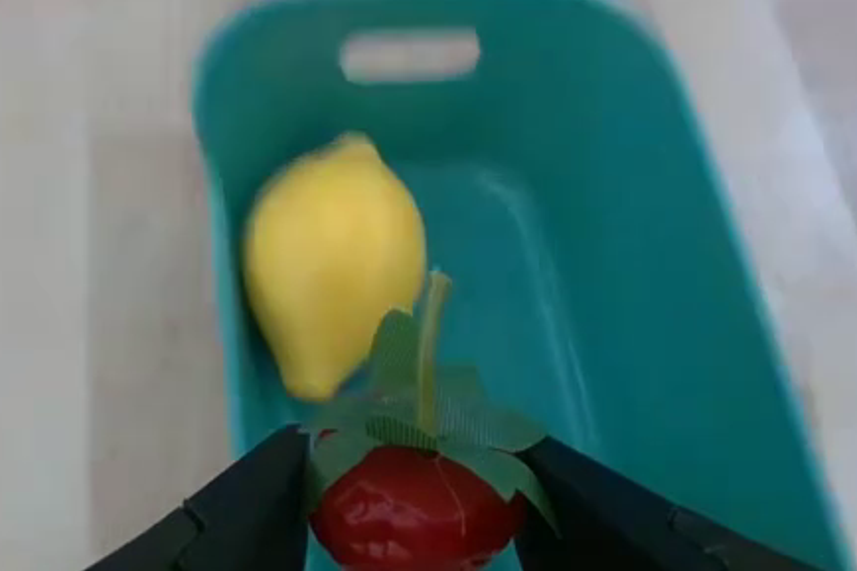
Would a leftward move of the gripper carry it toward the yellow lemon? yes
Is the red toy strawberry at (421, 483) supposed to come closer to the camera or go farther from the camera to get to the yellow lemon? farther
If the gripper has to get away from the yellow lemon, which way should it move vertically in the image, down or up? down
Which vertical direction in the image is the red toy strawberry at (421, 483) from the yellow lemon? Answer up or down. down
